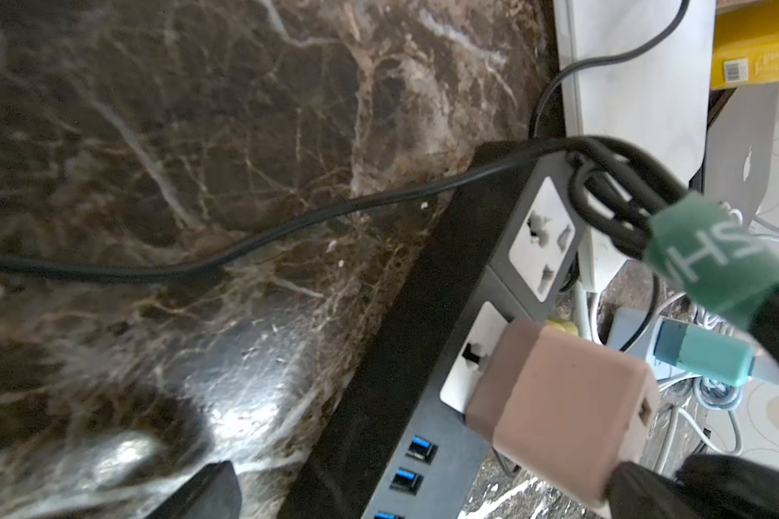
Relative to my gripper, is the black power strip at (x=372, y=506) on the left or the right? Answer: left
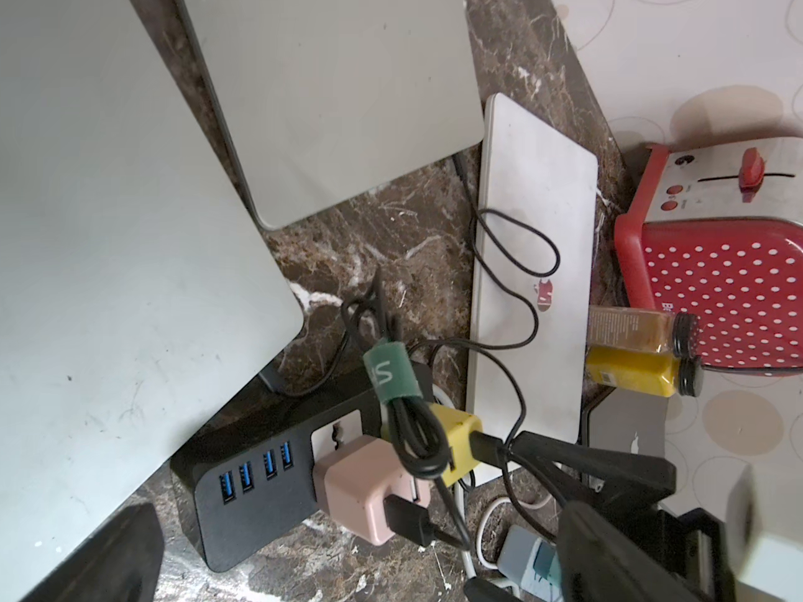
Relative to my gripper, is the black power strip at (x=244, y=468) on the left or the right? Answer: left
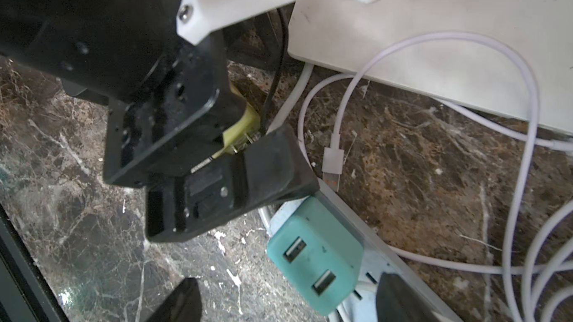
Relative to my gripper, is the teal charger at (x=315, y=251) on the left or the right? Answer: right
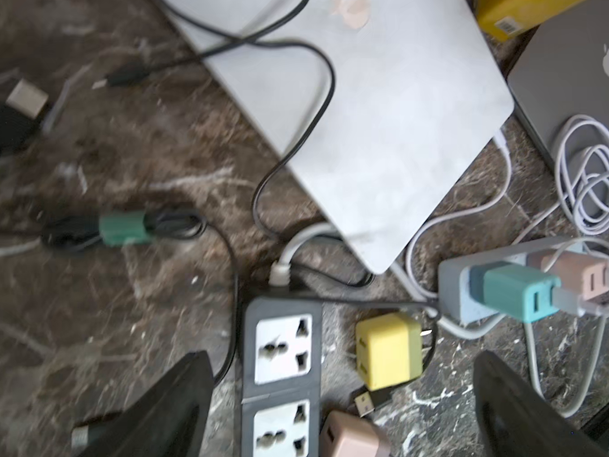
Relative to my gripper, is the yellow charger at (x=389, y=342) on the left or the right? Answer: right
